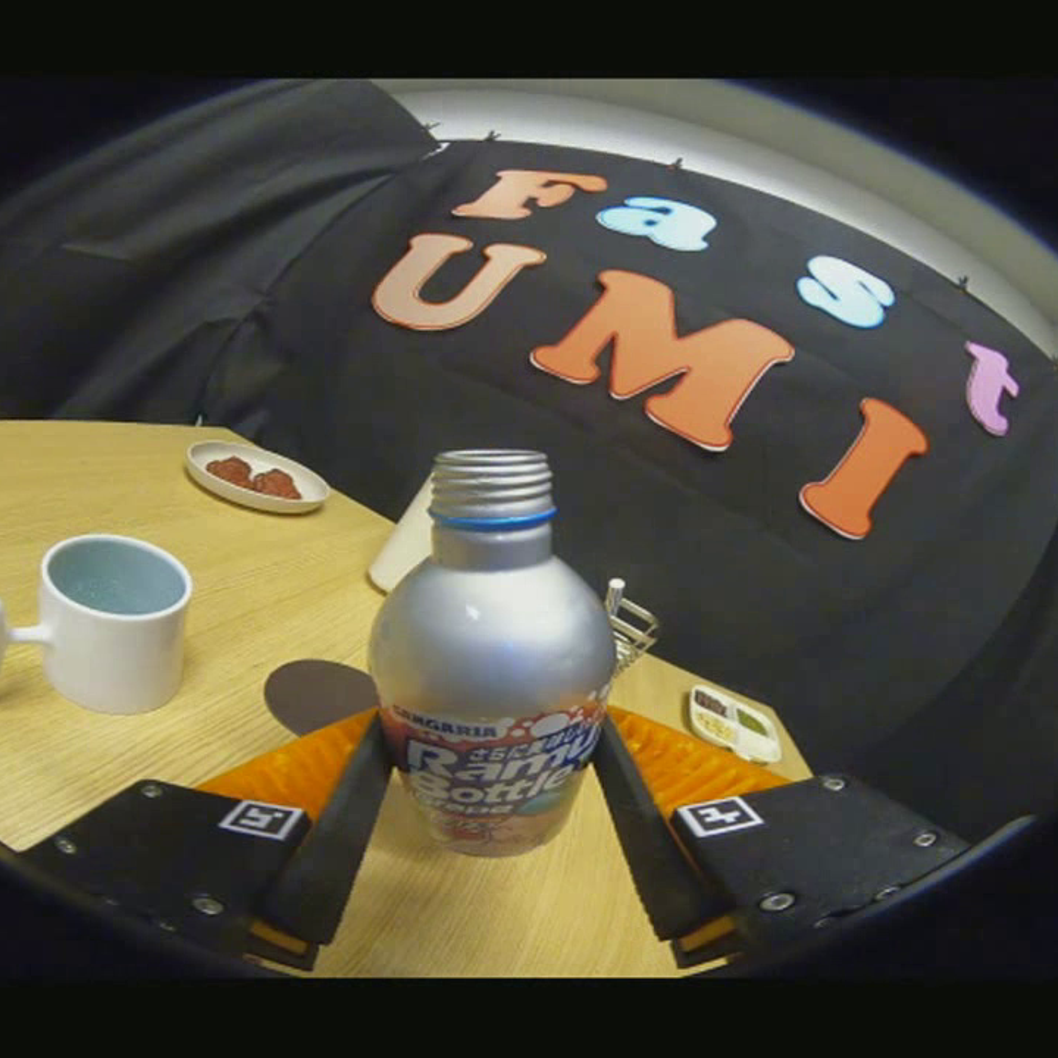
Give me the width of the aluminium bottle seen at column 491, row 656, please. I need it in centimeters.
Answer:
Maybe 5.9 centimeters.
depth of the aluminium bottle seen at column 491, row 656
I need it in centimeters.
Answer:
Looks like 10.0 centimeters.
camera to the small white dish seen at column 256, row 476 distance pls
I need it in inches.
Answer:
Approximately 21.4 inches.
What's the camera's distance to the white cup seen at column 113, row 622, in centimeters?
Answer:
15.1 centimeters or so.
